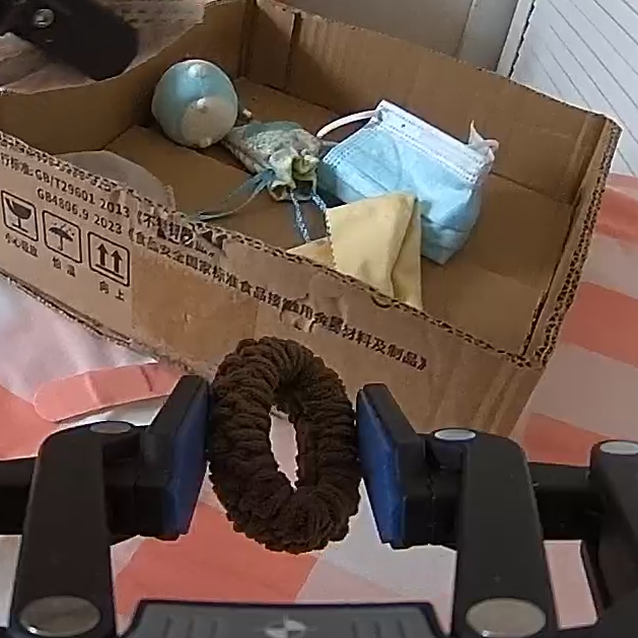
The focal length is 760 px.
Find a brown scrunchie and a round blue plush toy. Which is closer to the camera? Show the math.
Brown scrunchie: pixel (290, 518), depth ≈ 12.4 cm
Round blue plush toy: pixel (195, 101), depth ≈ 39.8 cm
Depths: 12.4 < 39.8
Answer: brown scrunchie
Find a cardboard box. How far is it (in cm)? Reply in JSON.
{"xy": [171, 285], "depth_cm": 28.4}
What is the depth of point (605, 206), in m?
0.467
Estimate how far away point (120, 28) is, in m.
0.183
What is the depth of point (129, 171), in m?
0.356
